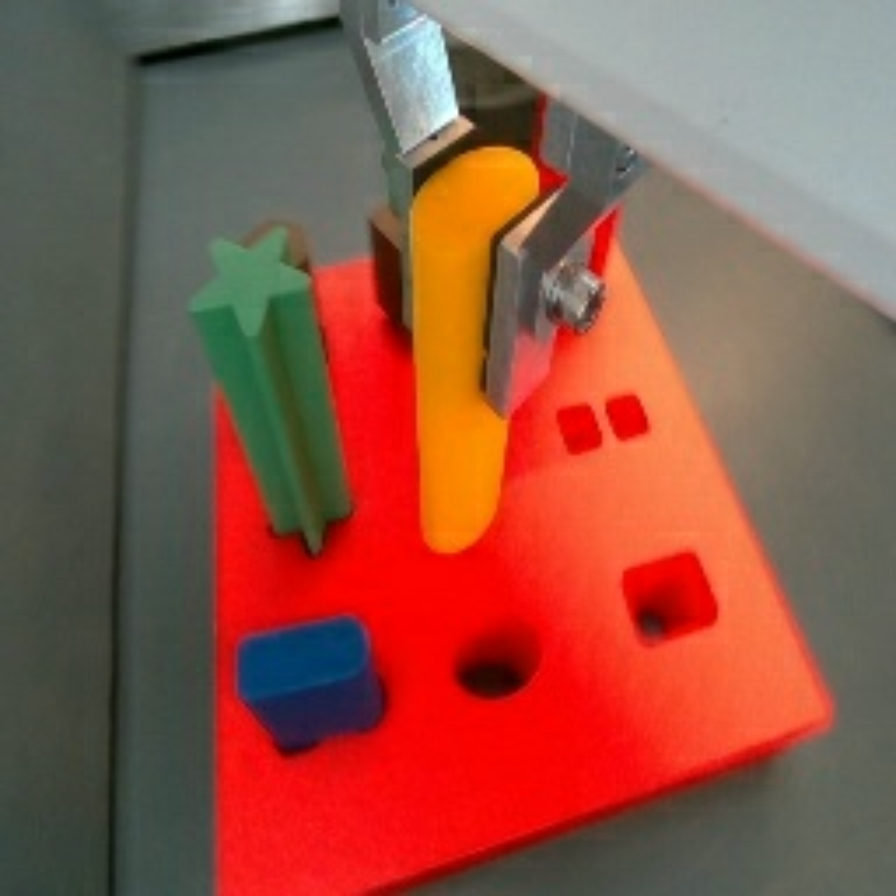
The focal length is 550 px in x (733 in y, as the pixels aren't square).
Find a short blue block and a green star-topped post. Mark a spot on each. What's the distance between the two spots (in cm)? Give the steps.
Short blue block: at (309, 680), depth ≈ 16.1 cm
Green star-topped post: at (274, 386), depth ≈ 16.8 cm
Difference in the image plane ≈ 6.7 cm
Depth difference = 16.8 - 16.1 = 0.7 cm
Distance = √(difference in the image plane² + depth difference²) = √(6.7² + 0.7²) = 6.7 cm
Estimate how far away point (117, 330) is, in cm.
34.6
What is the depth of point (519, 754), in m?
0.201
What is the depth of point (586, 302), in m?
0.107
